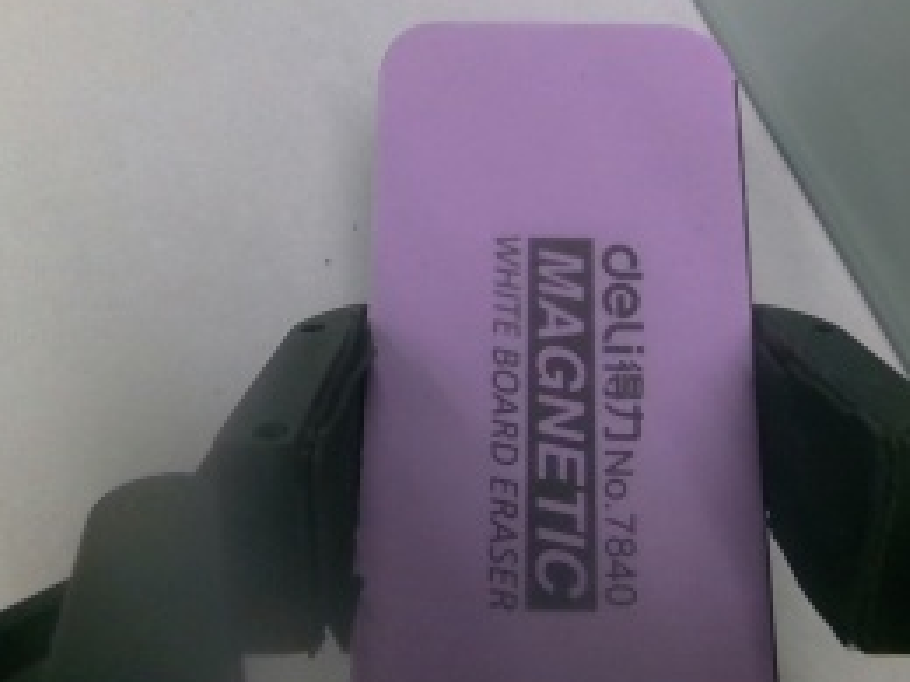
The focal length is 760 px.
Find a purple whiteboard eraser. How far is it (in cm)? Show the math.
Position in the image: (565, 613)
Edges: (372, 379), (750, 379)
Apparent size = 750 − 372 = 378 px
Real size ≈ 4.1 cm
Distance from the camera = focal length × real size / apparent size = 760 × 4.1 / 378 = 8.2 cm
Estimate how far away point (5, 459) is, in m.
0.121
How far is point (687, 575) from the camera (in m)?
0.077
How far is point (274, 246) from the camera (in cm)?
13.0
